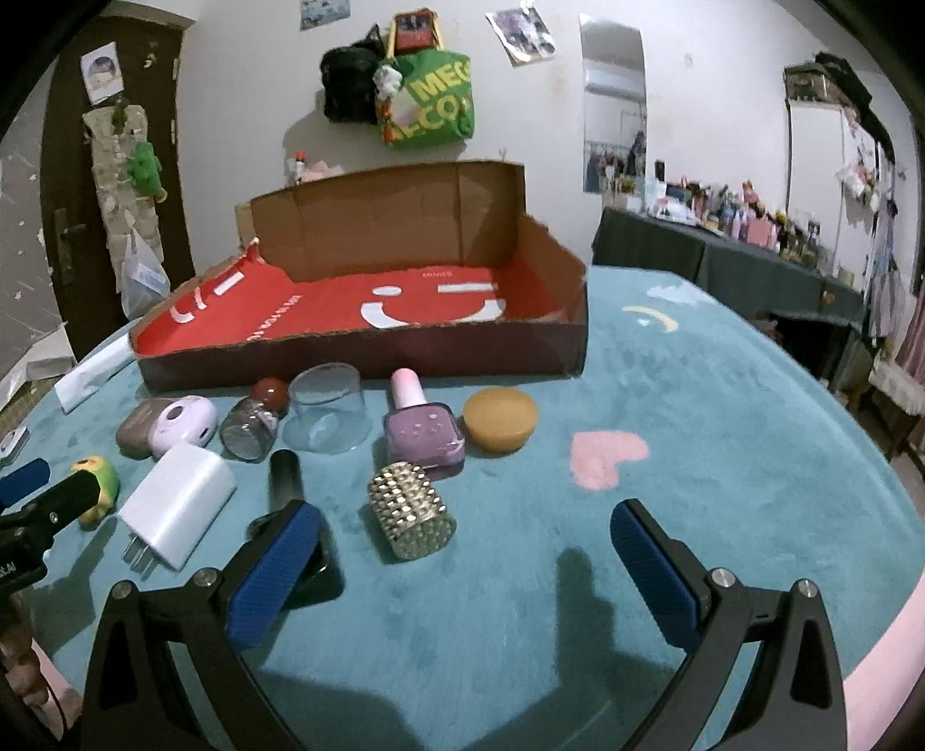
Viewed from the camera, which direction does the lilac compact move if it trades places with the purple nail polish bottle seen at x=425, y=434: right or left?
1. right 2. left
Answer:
1. right
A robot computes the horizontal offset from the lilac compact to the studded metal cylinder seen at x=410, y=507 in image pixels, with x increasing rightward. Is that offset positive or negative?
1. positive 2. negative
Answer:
1. positive
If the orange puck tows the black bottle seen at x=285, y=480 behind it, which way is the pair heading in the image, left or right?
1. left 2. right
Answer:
2. right
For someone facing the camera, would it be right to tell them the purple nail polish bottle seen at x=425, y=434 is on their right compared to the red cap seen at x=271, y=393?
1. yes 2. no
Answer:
2. no
